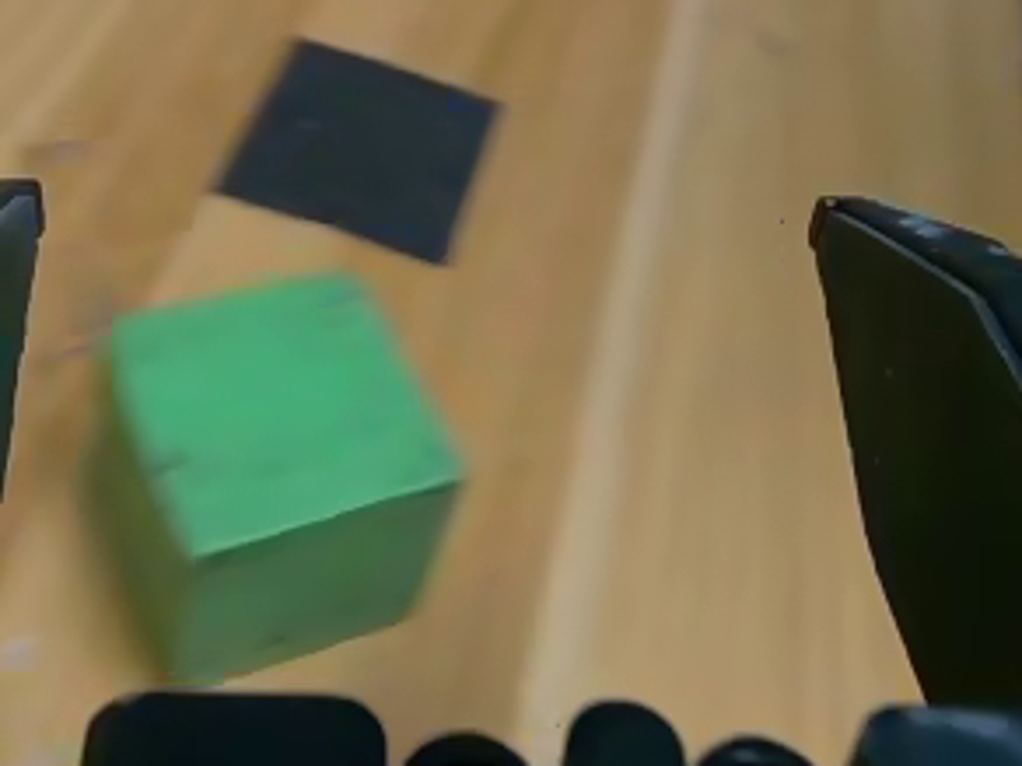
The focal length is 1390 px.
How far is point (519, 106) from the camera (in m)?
0.30
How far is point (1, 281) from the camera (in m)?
0.11
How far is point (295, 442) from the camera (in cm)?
18.1
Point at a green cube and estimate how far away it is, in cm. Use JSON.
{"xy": [278, 473], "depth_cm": 17.7}
